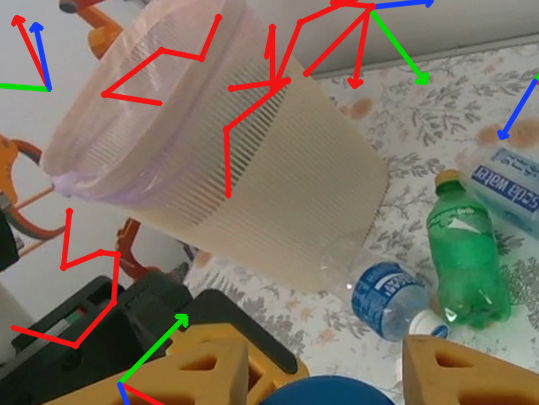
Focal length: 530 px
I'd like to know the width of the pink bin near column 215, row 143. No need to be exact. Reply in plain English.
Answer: About 219 mm, judging by the image.
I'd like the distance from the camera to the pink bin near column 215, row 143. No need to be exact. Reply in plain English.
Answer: I'd estimate 463 mm.
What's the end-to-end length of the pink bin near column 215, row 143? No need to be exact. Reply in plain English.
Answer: Probably 368 mm.
